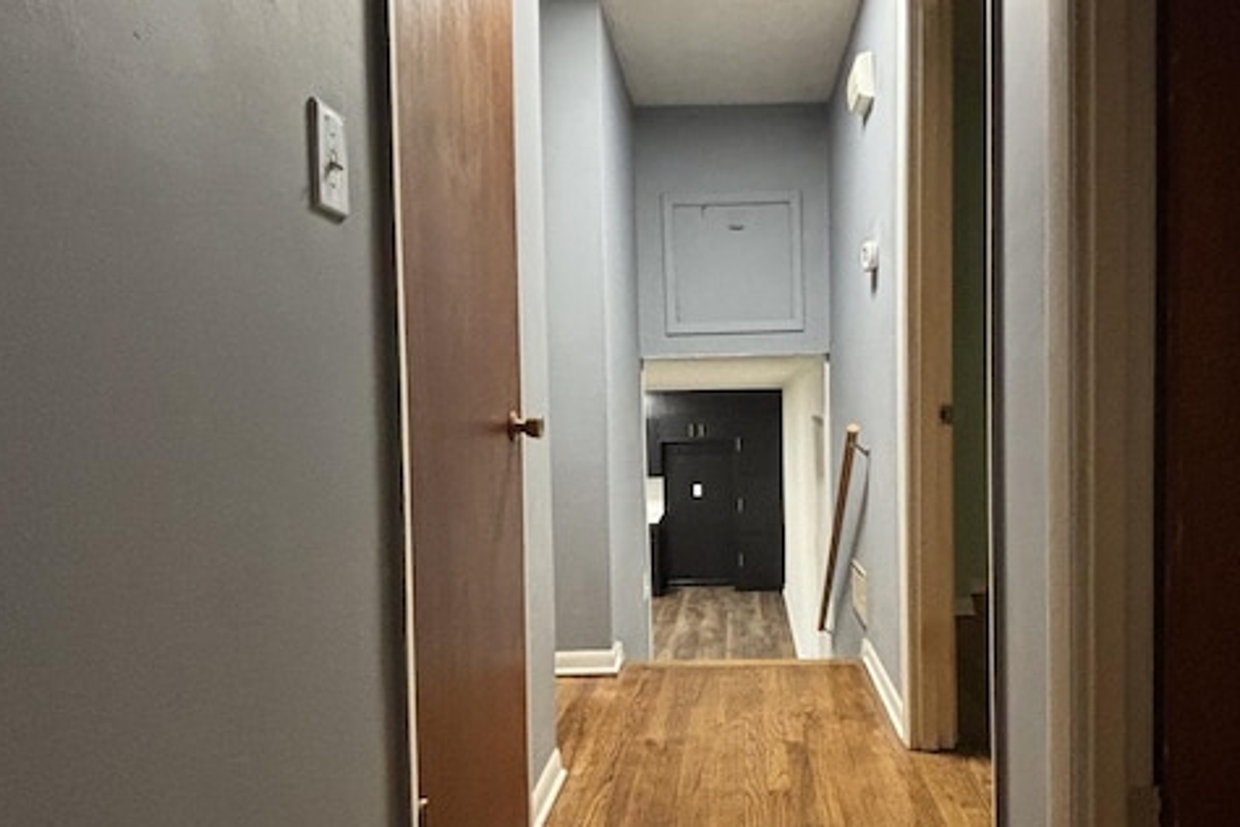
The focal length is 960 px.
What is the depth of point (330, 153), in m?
1.089
